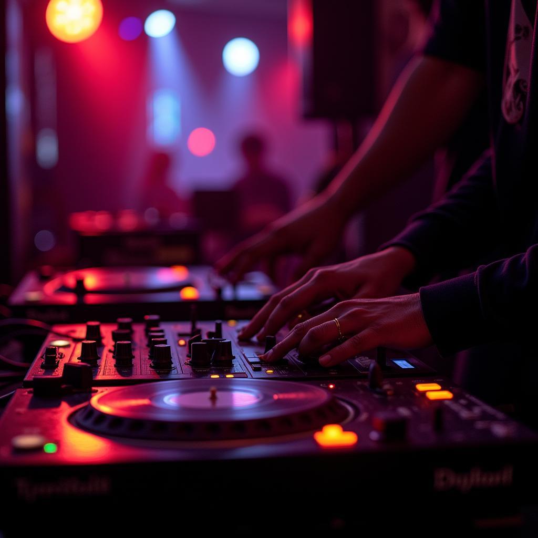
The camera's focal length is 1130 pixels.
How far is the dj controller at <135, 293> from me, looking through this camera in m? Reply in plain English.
Estimated at 1.99 m.

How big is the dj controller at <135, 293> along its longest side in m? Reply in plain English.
My estimate is 0.46 m.

